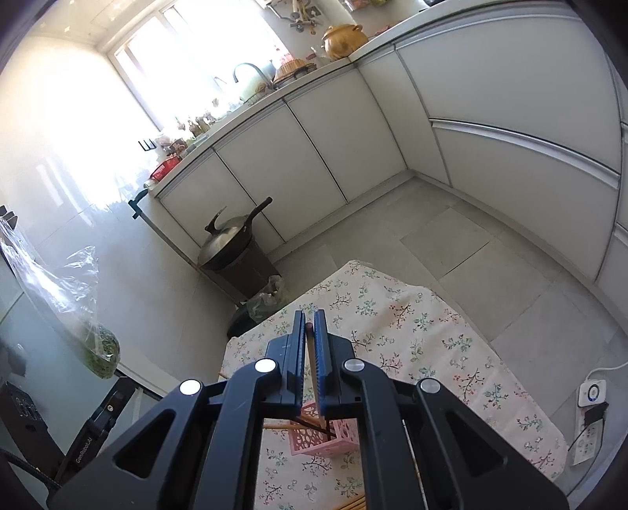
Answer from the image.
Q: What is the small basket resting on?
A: A floral-patterned cloth
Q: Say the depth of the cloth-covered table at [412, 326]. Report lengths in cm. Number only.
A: 41.5
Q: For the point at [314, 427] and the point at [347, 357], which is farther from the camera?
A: point at [314, 427]
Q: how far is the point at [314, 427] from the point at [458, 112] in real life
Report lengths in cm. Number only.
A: 88.2
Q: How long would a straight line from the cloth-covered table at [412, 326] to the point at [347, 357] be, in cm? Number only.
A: 38.4
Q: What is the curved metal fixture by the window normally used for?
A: It is a faucet, used for running water into a sink.
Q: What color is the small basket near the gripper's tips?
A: Pink
